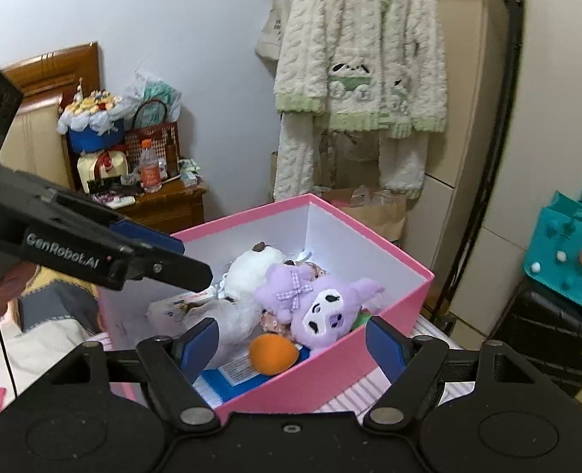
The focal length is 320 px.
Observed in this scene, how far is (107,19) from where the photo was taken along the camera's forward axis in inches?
33.91

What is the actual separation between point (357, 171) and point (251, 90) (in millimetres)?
603

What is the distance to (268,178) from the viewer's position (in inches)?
63.69

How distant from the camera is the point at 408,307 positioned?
284 millimetres

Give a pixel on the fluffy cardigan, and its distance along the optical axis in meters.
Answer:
[360, 61], 0.766 meters

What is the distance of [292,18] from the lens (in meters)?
0.697

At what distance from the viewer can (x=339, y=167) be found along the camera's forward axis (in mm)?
1464

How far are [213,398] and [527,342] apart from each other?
810mm

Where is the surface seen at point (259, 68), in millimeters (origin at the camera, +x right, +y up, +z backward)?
(-141, 757, -1300)

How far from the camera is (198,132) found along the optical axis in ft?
4.307

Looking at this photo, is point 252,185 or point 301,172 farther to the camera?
point 252,185

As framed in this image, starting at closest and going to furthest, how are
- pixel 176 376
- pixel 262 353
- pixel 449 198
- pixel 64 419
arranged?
pixel 64 419, pixel 176 376, pixel 262 353, pixel 449 198

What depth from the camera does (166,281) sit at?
155 mm

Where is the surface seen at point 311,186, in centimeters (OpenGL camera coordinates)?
(6.3, 15.8, -100.3)

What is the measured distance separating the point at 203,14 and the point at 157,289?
3.994ft

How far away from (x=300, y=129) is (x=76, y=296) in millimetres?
776

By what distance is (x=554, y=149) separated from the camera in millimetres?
640
